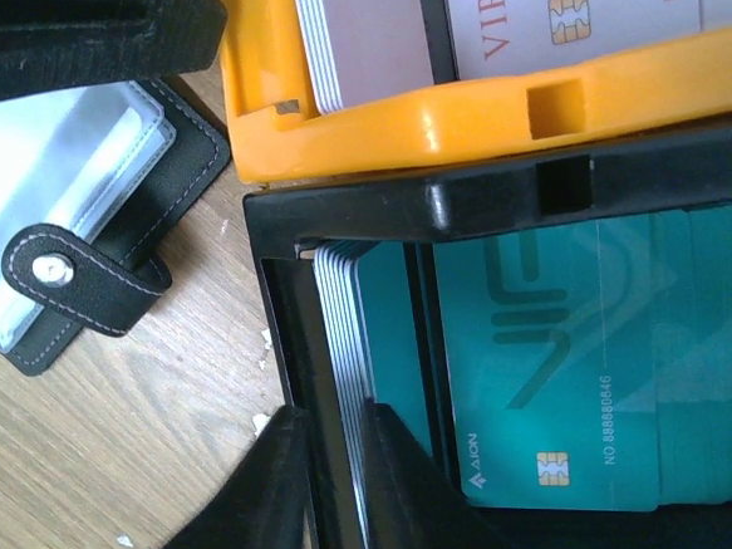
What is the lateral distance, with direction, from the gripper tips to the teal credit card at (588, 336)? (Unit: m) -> Right 0.07 metres
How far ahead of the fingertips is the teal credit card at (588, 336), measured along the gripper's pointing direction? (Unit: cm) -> 4 centimetres
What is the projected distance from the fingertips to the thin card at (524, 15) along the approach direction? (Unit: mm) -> 63 millimetres
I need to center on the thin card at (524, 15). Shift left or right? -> Right
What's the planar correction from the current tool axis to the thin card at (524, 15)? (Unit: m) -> Right 0.05 metres; up 0.07 metres
